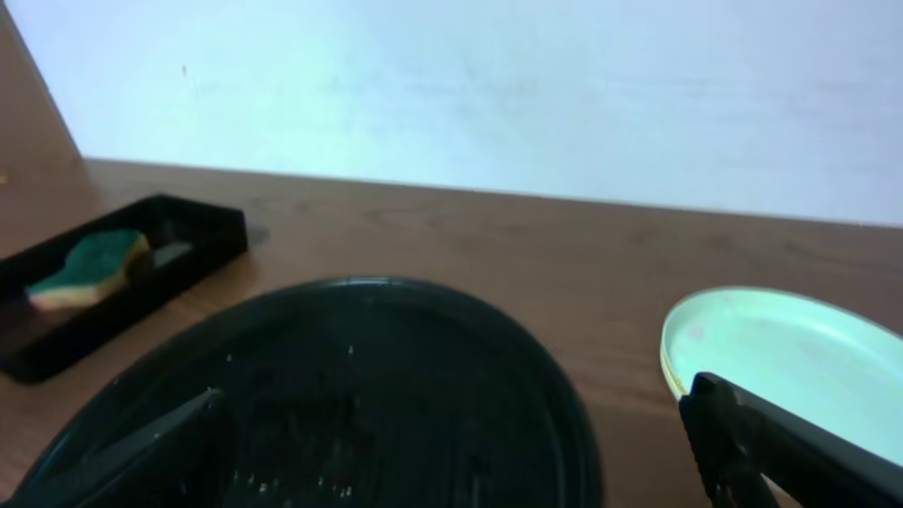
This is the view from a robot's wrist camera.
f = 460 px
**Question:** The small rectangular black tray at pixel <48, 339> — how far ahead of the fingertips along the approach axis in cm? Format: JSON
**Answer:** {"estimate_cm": 23.9}

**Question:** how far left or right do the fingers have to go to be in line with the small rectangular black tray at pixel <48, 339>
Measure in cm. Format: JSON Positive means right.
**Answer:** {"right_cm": -33.4}

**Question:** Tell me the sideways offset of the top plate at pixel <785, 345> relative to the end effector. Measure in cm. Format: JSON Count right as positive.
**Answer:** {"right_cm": 26.4}

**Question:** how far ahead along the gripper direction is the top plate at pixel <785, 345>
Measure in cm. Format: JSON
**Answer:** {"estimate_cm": 22.5}

